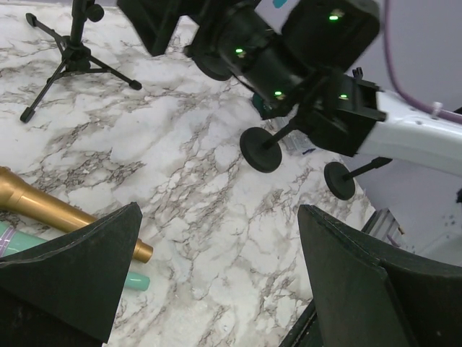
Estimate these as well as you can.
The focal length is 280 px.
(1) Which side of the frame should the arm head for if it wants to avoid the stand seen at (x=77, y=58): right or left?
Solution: Right.
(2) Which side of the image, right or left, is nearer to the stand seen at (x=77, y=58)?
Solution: Left.
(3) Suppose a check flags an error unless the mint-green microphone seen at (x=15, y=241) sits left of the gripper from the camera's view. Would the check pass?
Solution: Yes.
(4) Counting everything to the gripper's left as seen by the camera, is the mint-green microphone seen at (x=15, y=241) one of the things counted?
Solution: Yes.
